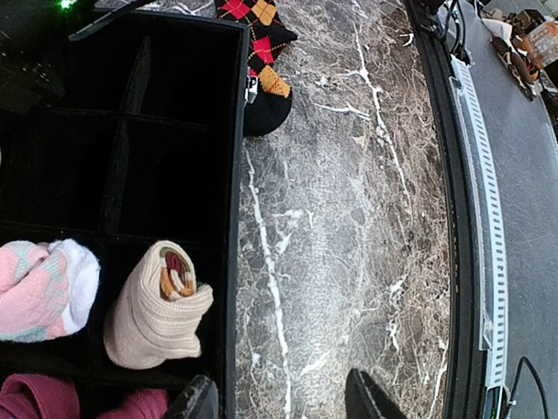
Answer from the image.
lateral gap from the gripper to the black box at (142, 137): Left: 100 millimetres
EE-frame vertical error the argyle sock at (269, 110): Up: 68 millimetres
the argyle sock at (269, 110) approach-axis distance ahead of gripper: 221 millimetres
